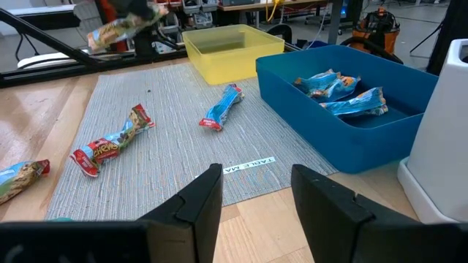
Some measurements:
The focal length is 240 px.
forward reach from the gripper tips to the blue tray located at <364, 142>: 0.12 meters
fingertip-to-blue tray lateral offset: right 0.12 meters
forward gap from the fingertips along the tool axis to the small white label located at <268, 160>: 0.17 meters
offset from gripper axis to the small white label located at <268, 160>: right 0.03 meters, then down 0.08 meters
